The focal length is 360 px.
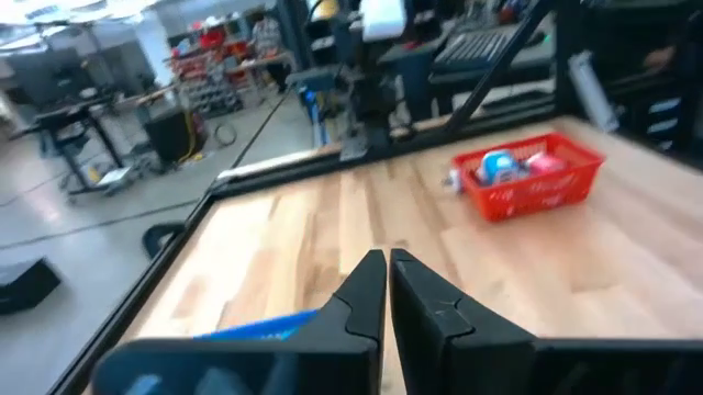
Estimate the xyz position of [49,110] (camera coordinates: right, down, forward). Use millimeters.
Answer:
(-2694, -801, 3112)

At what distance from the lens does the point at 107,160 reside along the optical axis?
4016 millimetres

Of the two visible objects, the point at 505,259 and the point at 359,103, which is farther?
the point at 359,103

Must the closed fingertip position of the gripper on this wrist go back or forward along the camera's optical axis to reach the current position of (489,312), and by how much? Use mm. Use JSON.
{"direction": "back", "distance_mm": 42}

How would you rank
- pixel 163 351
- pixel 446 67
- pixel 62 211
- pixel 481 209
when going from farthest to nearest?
pixel 62 211 > pixel 446 67 > pixel 481 209 > pixel 163 351

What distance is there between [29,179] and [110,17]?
2.234m

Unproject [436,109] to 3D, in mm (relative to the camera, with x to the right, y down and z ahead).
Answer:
(231, -258, 1000)

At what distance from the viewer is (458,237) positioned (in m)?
0.435

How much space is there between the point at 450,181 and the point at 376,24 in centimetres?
26.0

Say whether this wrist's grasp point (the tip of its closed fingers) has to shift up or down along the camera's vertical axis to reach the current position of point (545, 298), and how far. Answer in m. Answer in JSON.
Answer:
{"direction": "down", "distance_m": 0.071}

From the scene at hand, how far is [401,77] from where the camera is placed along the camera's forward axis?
959 mm

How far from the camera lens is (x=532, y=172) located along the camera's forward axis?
0.437 metres

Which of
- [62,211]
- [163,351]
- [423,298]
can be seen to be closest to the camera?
[163,351]

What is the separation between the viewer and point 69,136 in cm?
366.7

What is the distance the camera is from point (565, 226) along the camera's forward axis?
40.3 cm

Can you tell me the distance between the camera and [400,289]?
89 millimetres

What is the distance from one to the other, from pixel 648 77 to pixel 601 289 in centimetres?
58.8

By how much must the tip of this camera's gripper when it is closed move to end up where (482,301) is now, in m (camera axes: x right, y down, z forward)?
(0.113, 0.078, 0.231)

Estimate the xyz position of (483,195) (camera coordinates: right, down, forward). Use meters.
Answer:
(0.153, -0.006, 0.421)

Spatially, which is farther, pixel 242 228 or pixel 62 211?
pixel 62 211

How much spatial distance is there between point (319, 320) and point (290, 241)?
0.469 meters

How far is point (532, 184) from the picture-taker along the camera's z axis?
0.413m

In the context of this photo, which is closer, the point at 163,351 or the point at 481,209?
the point at 163,351

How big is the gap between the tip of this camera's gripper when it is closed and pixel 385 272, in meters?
0.023

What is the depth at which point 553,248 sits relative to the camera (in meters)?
0.378

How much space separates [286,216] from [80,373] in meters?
0.324

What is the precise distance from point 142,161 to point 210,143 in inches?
32.62
